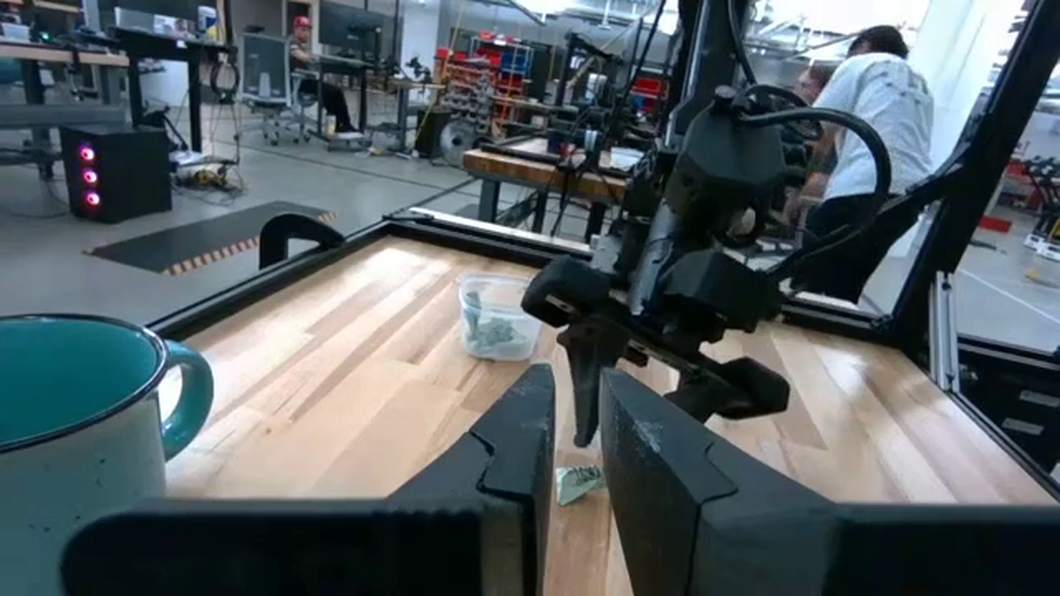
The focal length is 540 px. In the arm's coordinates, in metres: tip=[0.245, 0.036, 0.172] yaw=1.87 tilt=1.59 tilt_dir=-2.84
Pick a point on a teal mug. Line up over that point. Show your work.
Teal mug: pixel (90, 446)
Going straight down, the gripper lands: below the image
Error right in the image ≈ -0.174 m
Error up in the image ≈ 0.084 m
Image right, in the arm's axes = (cos(yaw), sin(yaw)) = (cos(1.87), sin(1.87)) = (-0.295, 0.956)
Image up, in the arm's axes = (-sin(yaw), cos(yaw)) = (-0.956, -0.295)
Move = error right · image right + error up · image up = -0.174 · (-0.295, 0.956) + 0.084 · (-0.956, -0.295) = (-0.029, -0.191) m
New position = tip + move = (0.245, 0.036) + (-0.029, -0.191) = (0.216, -0.155) m
Distance to move = √((-0.029)² + (-0.191)²) = 0.193 m
Lined up to begin with (within 0.02 m)? 0.193 ≥ 0.02, so no
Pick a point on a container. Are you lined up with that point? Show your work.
Container: pixel (499, 328)
Going straight down, the gripper lands: below the image
Error right in the image ≈ -0.023 m
Error up in the image ≈ 0.361 m
Image right, in the arm's axes = (cos(yaw), sin(yaw)) = (cos(1.87), sin(1.87)) = (-0.295, 0.956)
Image up, in the arm's axes = (-sin(yaw), cos(yaw)) = (-0.956, -0.295)
Move = error right · image right + error up · image up = -0.023 · (-0.295, 0.956) + 0.361 · (-0.956, -0.295) = (-0.338, -0.128) m
New position = tip + move = (0.245, 0.036) + (-0.338, -0.128) = (-0.093, -0.092) m
Distance to move = √((-0.338)² + (-0.128)²) = 0.361 m
Lined up (within 0.02 m)? 0.361 ≥ 0.02, so no
